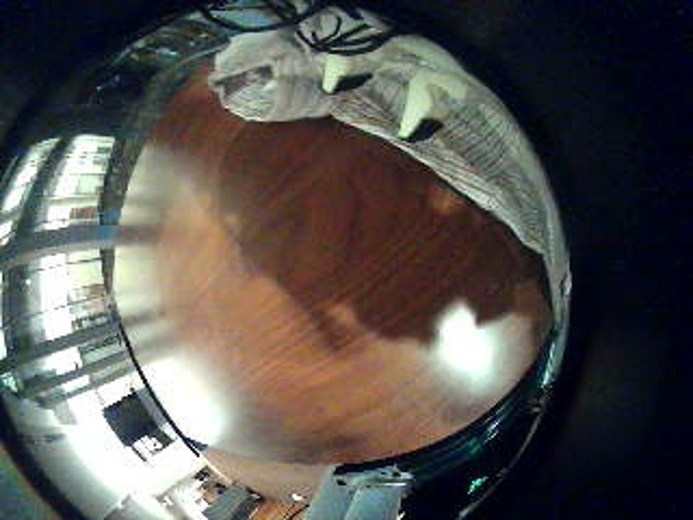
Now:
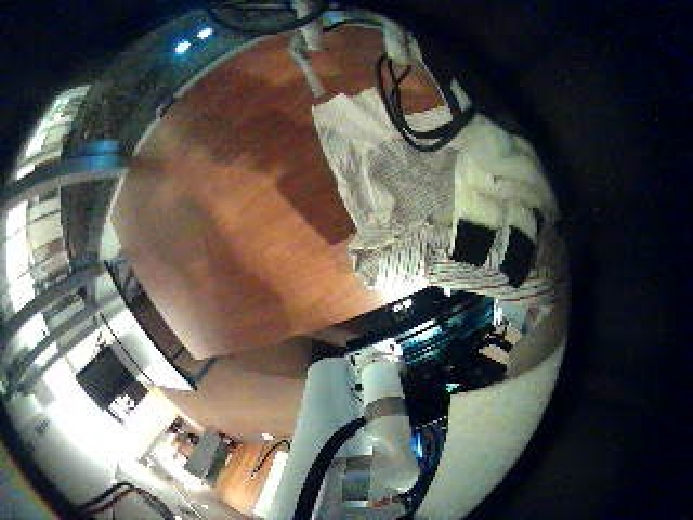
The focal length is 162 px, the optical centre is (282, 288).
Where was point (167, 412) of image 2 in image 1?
[195, 461]
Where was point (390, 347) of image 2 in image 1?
[394, 474]
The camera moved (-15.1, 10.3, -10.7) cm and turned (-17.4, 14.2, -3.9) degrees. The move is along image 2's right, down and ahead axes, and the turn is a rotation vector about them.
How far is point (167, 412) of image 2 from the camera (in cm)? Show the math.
Match in image 1: (195, 461)
Lens distortion: too large to triangulate
Depth by eye: about 425.3 cm
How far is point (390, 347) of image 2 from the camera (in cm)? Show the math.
Match in image 1: (394, 474)
Lens distortion: too large to triangulate
Depth by eye: about 33.7 cm
